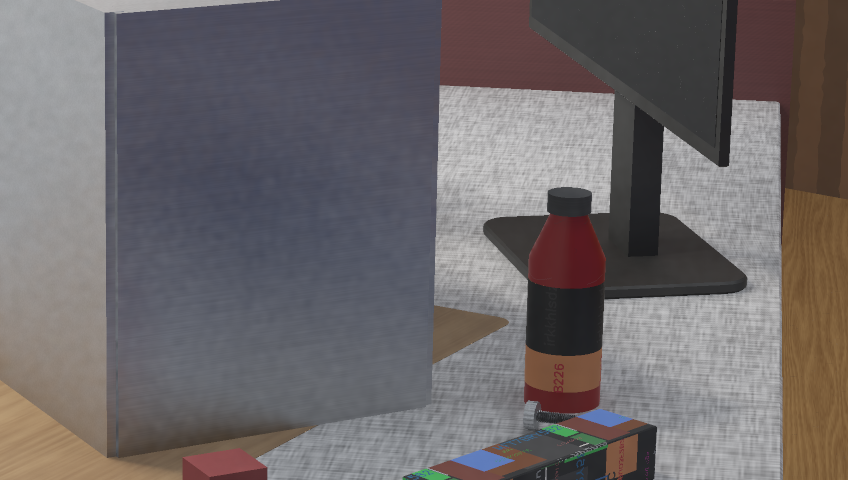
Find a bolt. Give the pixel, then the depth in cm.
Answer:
[539,416], 190.5 cm

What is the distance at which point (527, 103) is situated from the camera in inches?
113.26

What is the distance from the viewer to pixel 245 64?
1.815 m

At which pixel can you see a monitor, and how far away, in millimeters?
(654, 89), 2179 millimeters

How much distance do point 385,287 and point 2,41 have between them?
30.4 centimetres

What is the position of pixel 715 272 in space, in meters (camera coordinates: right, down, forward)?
(0.230, 0.026, 2.257)

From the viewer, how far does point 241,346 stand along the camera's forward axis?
6.115ft

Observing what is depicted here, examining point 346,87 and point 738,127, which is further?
point 738,127

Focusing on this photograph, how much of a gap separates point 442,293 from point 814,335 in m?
2.663

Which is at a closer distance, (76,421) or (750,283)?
(76,421)

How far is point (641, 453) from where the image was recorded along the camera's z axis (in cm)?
180.7

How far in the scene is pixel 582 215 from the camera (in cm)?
192.2

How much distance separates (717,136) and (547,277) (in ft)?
0.654

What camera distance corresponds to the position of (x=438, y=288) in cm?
223.0

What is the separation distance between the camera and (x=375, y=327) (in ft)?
6.278

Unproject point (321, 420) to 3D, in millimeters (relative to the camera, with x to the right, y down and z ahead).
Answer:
(-68, 121, 1910)

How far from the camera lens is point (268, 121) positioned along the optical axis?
183.3 centimetres

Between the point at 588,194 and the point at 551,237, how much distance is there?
0.126ft
